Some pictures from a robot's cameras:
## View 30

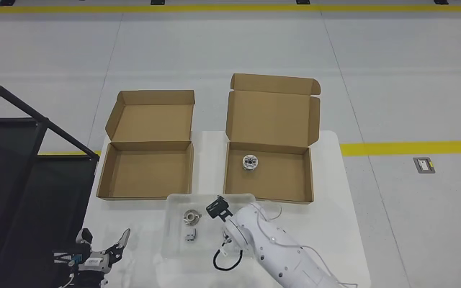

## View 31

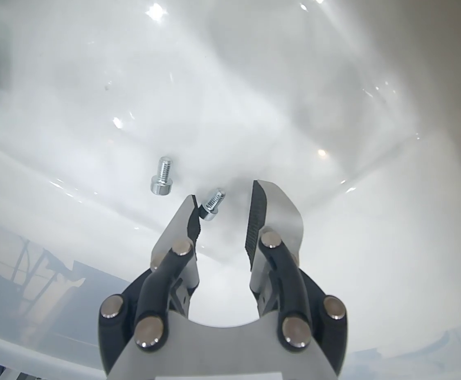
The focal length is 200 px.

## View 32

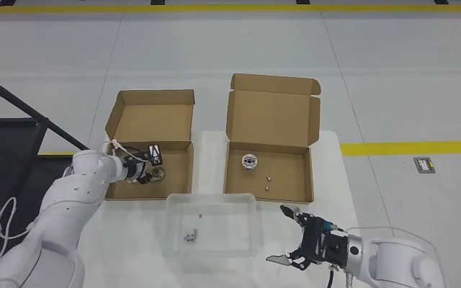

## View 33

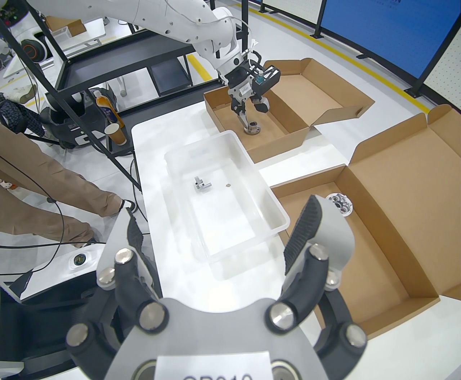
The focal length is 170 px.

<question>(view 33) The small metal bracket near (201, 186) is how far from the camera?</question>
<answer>I'd say 47.7 cm.</answer>
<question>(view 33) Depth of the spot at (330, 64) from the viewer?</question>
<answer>Roughly 169.3 cm from the viewpoint.</answer>
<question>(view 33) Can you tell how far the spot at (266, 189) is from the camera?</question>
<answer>It's about 37.5 cm away.</answer>
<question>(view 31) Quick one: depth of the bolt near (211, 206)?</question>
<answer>The depth is 14.7 cm.</answer>
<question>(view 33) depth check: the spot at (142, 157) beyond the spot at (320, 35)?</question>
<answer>No</answer>
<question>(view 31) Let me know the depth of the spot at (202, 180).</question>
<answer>Its depth is about 14.4 cm.</answer>
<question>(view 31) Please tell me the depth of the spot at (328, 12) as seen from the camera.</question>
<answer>Around 9.4 cm.</answer>
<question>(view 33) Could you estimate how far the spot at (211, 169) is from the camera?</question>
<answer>Somewhere near 51.1 cm.</answer>
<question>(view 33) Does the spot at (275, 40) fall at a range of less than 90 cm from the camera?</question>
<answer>No</answer>
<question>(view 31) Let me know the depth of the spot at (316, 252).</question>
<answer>Close to 18.5 cm.</answer>
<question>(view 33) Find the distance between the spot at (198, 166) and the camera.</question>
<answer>Approximately 51.8 cm.</answer>
